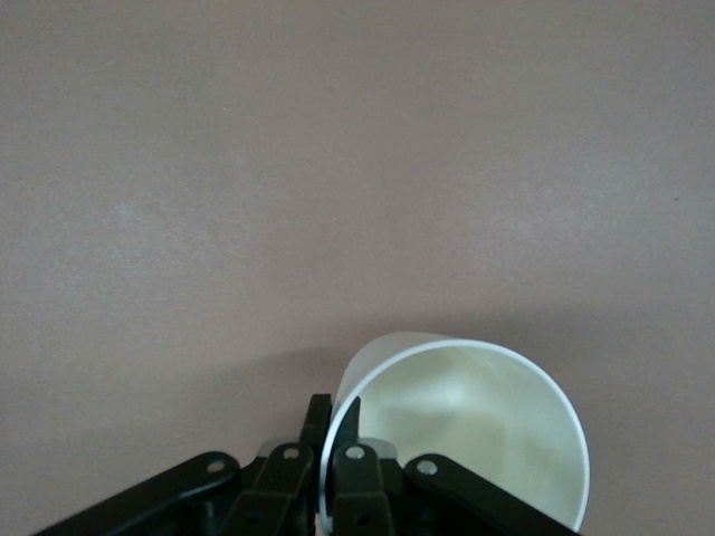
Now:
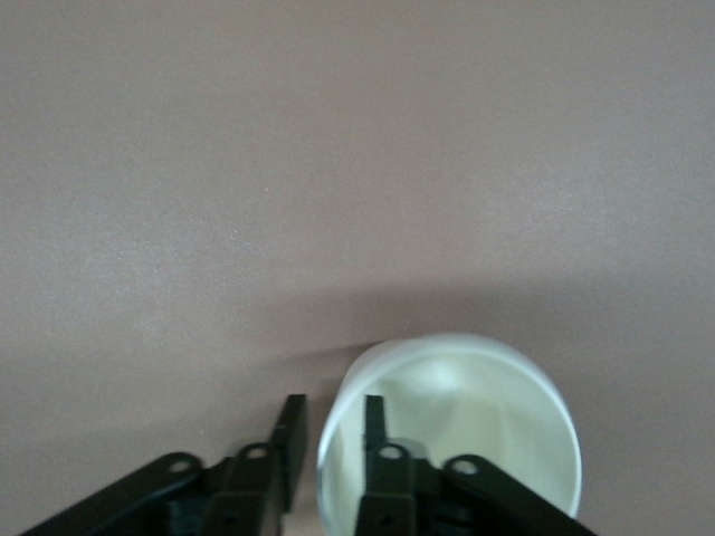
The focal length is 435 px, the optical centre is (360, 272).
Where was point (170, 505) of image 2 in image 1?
on the gripper
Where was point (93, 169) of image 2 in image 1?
[83, 83]
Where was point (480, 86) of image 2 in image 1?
[399, 34]
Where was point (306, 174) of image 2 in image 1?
[255, 97]
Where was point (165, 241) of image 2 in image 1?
[139, 144]
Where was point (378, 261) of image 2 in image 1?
[310, 168]
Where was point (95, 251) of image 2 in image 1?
[82, 149]
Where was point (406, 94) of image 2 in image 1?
[338, 37]
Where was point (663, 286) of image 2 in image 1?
[545, 201]
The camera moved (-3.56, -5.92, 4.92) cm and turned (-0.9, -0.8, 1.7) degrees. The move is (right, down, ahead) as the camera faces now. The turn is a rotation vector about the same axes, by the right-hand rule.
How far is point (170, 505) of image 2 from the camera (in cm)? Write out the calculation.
In image 1: it moves with the camera, so can't triangulate
Depth by eye ≈ 10.3 cm
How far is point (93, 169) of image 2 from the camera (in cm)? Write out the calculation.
In image 1: (83, 83)
Lens distortion: small
With the camera's turn undone = (83, 83) rotated by (0.9, 0.8, -1.7) degrees = (84, 85)
Shift in y = 85 - 169 = -84 px
Pixels from centre = 85 - 272 = -187 px
Depth = (focal length * move down - pixels from centre * move ahead) / shift = (435 * (-5.92) - (-187) * 4.92) / (-84) = (-2575.2 - (-920.04)) / (-84) = -1655.16 / (-84) = 19.7 cm
